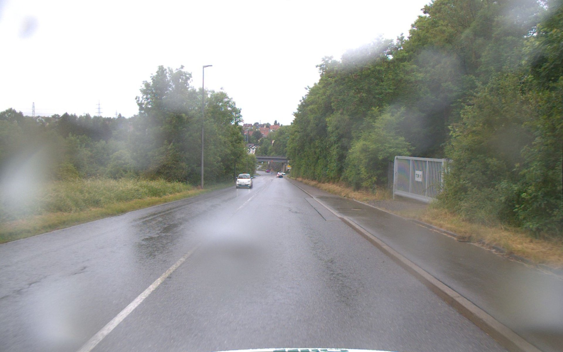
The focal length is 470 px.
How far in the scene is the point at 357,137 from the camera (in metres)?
32.5

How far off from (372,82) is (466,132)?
59.3 ft

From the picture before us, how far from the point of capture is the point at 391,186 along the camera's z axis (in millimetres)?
27450

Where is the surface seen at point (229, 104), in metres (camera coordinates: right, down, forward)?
(-5.95, -6.89, 49.76)

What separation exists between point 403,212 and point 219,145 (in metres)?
36.3

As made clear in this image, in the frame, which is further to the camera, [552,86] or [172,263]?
[552,86]

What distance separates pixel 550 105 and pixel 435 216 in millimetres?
5038

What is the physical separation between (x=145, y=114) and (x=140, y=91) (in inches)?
79.9

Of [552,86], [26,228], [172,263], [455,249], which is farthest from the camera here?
[552,86]

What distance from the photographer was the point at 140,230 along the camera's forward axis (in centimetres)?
1238

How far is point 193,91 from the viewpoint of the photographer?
131 feet

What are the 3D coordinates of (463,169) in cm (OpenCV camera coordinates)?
(564, -12, 1507)

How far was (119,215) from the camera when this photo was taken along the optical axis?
1668 centimetres

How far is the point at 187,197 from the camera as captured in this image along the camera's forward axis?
2913 centimetres

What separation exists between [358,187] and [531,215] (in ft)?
69.6

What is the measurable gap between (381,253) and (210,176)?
4664 cm

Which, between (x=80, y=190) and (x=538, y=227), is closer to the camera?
(x=538, y=227)

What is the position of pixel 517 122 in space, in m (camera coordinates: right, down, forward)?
(6.27, -1.30, 12.80)

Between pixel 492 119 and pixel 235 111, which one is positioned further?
pixel 235 111

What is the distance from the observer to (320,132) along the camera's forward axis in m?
49.8

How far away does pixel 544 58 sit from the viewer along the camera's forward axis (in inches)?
412

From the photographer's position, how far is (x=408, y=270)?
295 inches

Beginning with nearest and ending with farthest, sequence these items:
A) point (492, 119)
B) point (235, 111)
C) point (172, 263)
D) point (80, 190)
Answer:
point (172, 263) < point (492, 119) < point (80, 190) < point (235, 111)
